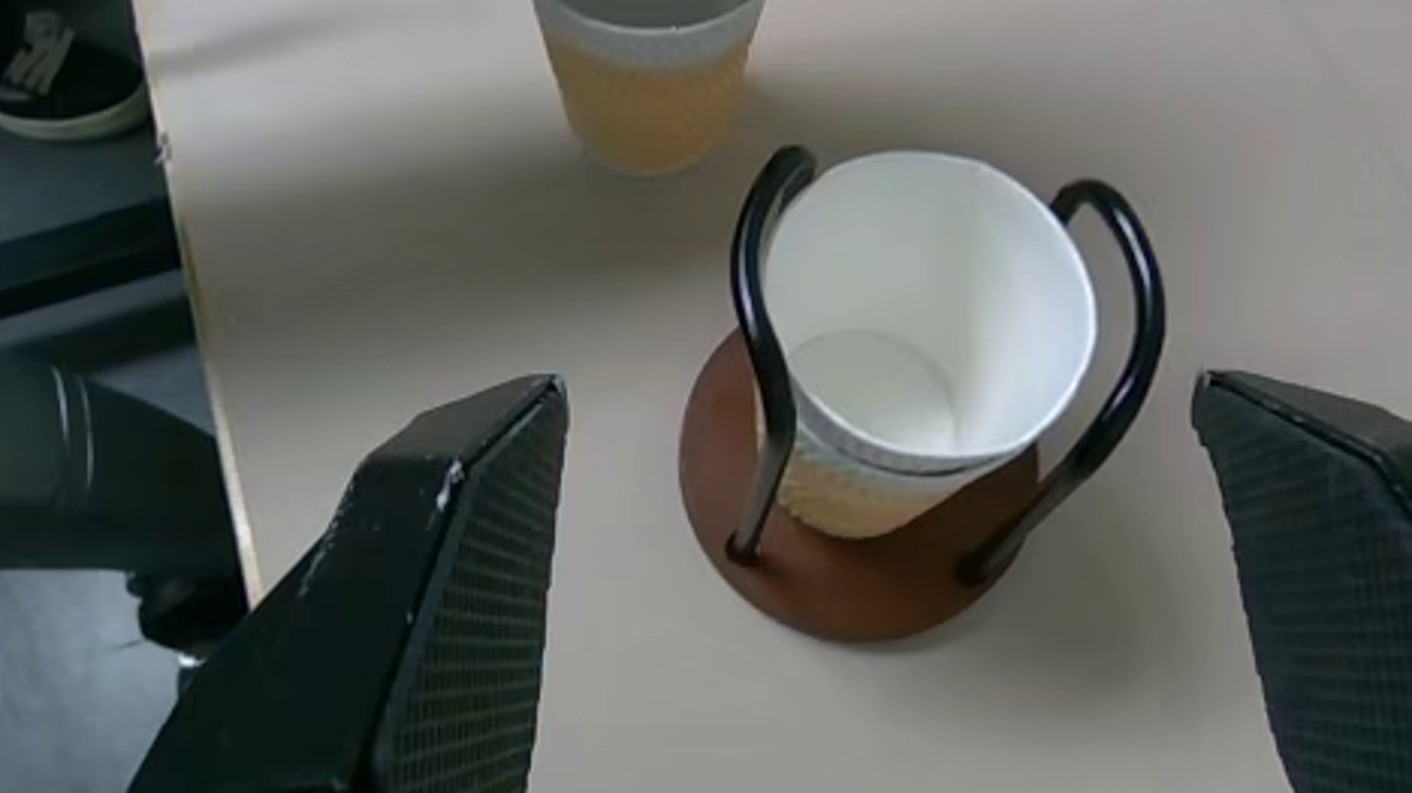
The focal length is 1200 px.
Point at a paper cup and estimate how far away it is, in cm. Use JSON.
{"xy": [930, 296], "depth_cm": 31.2}
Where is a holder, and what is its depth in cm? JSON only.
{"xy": [882, 589], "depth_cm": 32.5}
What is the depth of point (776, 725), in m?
0.31
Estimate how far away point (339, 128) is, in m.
0.38
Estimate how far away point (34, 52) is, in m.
1.12
